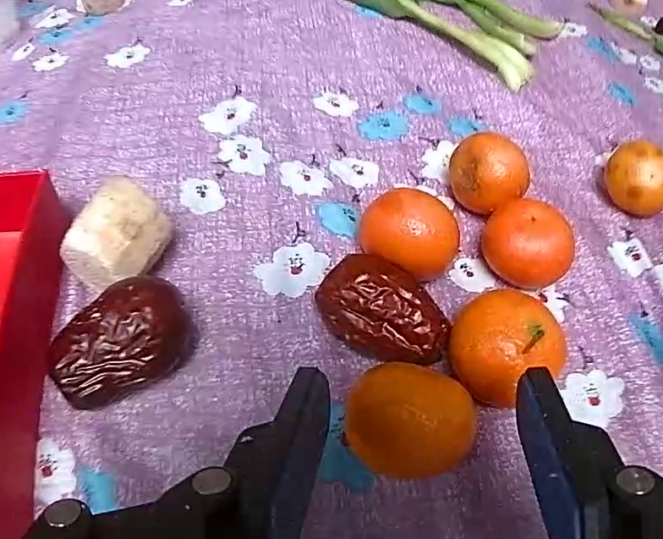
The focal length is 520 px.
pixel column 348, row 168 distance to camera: 8.5 inches.
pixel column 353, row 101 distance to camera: 9.5 inches.
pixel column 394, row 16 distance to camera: 11.4 inches.
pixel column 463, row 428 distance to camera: 5.0 inches.
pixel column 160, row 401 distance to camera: 6.2 inches.
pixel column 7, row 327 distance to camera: 5.4 inches.
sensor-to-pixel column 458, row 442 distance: 5.0 inches.
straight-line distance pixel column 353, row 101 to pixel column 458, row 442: 6.8 inches.
